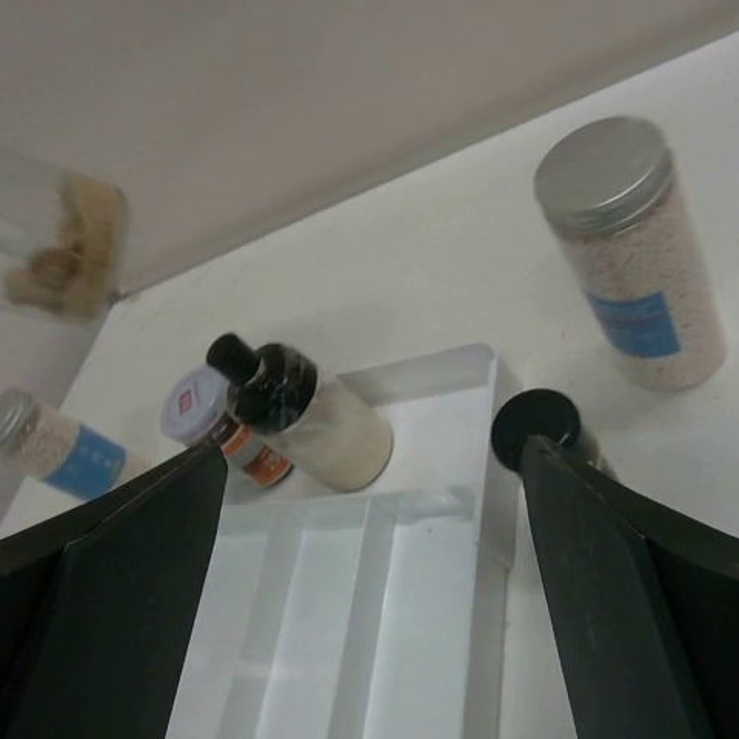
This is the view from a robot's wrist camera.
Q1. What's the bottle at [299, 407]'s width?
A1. 5.6 cm

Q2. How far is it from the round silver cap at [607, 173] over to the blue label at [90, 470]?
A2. 48.2 cm

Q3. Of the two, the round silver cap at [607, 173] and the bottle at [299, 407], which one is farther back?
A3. the bottle

